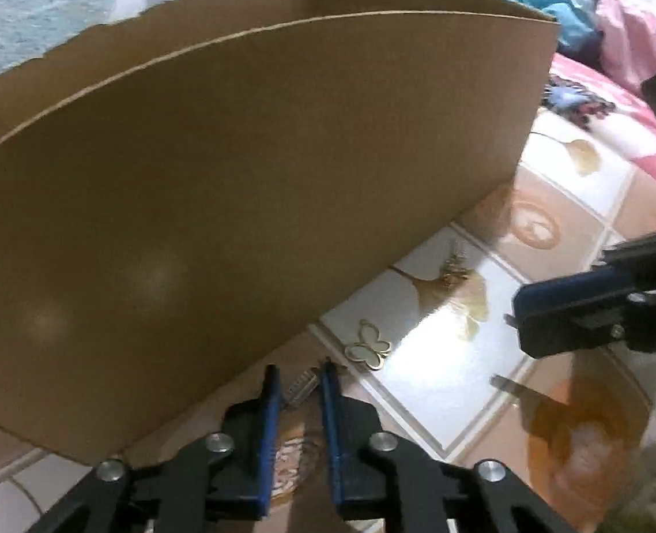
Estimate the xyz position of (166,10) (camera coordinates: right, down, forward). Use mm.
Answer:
(-112, -191, 188)

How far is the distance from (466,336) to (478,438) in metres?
0.045

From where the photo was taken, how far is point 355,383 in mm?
129

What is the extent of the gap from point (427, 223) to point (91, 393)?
150 mm

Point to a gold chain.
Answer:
(457, 265)

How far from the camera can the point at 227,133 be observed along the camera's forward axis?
61 millimetres

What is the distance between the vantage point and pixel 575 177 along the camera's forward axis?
0.211 meters

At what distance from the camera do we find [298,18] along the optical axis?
263 mm

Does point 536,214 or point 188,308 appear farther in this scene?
point 536,214

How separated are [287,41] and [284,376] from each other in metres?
0.112

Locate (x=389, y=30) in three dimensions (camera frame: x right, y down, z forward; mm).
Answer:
(15, -54, 67)

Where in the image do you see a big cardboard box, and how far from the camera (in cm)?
[195, 199], 6.6 cm

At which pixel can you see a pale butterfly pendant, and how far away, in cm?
(368, 346), 13.9 cm

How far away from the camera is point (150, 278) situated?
71mm

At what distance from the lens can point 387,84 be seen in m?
0.080

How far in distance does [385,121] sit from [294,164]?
1.19 inches

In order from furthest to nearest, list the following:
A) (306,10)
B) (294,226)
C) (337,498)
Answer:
(306,10) > (294,226) > (337,498)

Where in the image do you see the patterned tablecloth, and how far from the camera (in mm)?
(443,383), 128 mm

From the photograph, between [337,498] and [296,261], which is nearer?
[337,498]

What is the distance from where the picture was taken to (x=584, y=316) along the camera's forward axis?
103mm

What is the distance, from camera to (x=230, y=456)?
73 millimetres
